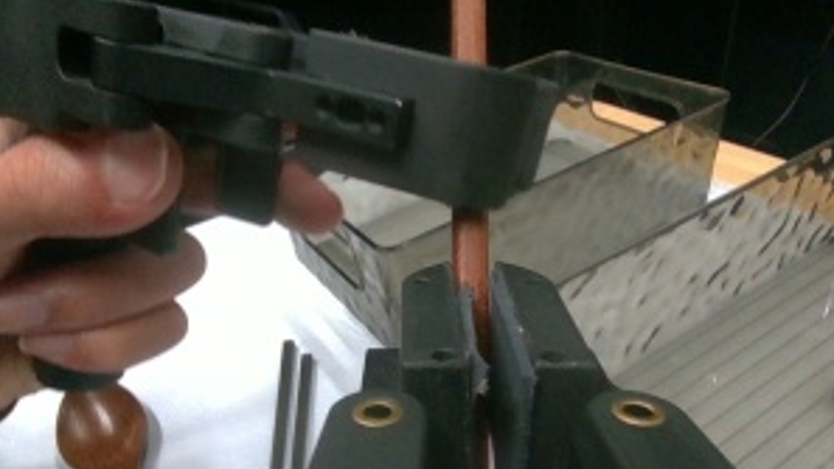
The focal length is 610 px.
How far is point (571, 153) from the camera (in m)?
0.502
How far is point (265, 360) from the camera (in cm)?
34.8
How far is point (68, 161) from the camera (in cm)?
12.5
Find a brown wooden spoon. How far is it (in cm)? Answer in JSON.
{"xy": [99, 414], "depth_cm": 30.6}
